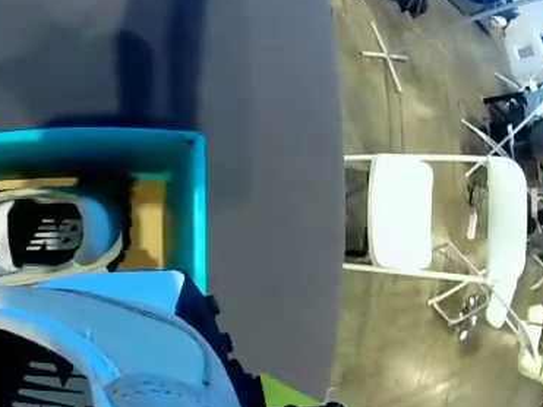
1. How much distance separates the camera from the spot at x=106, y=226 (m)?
It's about 0.187 m away.
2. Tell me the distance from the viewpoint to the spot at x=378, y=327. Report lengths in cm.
Roughly 150.3 cm.
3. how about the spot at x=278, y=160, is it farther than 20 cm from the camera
Yes
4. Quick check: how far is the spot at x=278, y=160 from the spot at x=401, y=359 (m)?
It's about 1.747 m.
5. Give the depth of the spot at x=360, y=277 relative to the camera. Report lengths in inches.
Close to 57.0 in.
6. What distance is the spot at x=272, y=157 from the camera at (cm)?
38.1 cm or so.
